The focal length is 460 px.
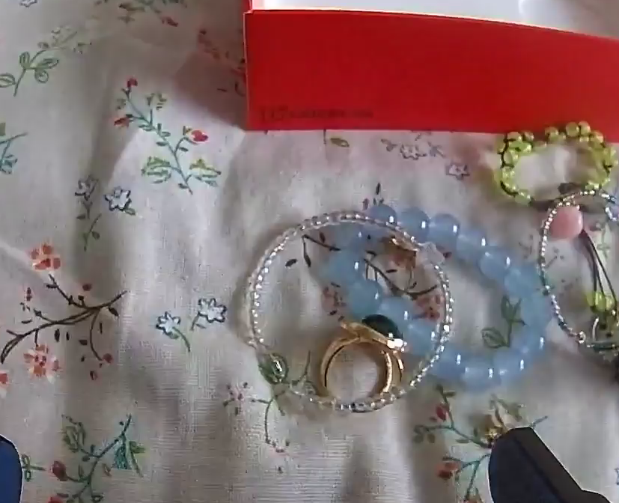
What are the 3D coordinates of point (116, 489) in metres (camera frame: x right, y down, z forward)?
(-0.054, 0.068, 0.139)

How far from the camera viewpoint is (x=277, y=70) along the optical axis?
17.8cm

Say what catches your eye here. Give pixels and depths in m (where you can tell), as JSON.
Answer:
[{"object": "gold ring", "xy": [363, 359]}, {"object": "blue bead bracelet", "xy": [475, 288]}, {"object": "open red box", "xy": [445, 78], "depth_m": 0.184}, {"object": "yellow-green bead bracelet", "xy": [557, 161]}]

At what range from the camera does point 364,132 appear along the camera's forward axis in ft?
0.678

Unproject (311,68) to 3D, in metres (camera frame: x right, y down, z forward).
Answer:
(0.001, -0.062, 0.179)

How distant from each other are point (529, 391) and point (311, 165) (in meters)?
0.109

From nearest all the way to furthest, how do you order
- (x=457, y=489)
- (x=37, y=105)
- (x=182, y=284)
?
1. (x=457, y=489)
2. (x=182, y=284)
3. (x=37, y=105)

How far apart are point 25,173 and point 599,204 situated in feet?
0.726

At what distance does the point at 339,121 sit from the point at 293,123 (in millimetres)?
17

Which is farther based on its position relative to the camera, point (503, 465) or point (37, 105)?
point (37, 105)

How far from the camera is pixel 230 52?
22.2cm

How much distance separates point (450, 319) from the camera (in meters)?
0.174

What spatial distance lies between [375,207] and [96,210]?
0.313 feet

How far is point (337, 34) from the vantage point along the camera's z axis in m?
0.165

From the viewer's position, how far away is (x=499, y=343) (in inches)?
6.78

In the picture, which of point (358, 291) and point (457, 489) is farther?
point (358, 291)

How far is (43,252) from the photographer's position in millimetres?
170

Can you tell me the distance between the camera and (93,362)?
0.156 meters
